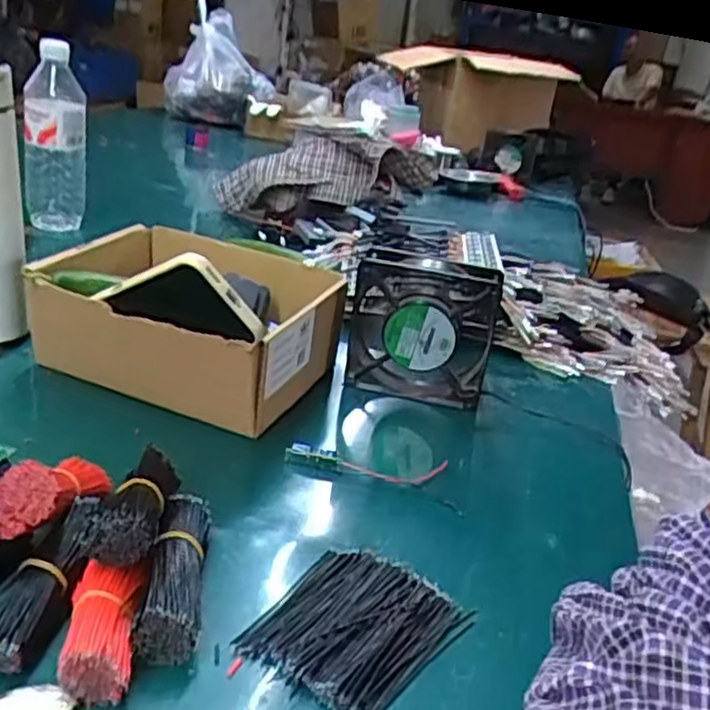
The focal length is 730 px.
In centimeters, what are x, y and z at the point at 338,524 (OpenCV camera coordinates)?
(-1.1, 10.8, 46.6)

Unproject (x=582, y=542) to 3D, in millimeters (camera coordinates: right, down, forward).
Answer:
(149, 123, 479)

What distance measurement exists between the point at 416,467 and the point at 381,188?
0.54 m

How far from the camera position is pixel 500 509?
510 mm

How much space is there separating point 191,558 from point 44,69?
0.69 metres

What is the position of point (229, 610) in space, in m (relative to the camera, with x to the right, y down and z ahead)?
(-0.068, 0.137, 0.393)

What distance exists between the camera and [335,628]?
15.00 inches

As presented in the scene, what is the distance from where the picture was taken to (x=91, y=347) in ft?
1.87

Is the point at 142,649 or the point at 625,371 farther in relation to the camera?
the point at 625,371

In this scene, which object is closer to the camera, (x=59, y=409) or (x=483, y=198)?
(x=59, y=409)

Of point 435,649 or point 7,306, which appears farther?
point 7,306

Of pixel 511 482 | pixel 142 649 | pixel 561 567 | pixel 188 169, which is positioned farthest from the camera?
pixel 188 169

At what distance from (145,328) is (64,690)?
0.883 feet

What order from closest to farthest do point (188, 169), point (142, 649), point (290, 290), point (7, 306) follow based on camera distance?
point (142, 649), point (7, 306), point (290, 290), point (188, 169)

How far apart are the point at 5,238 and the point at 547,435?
469 mm

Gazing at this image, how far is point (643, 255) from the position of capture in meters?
2.27

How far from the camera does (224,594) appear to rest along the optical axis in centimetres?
40.4

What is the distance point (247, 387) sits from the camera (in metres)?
0.53

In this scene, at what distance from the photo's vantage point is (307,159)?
3.410 feet

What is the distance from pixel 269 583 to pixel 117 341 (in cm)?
23.8

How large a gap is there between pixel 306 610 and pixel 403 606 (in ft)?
0.18

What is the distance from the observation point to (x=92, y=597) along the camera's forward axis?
1.182 feet

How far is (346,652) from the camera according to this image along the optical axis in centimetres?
37.0
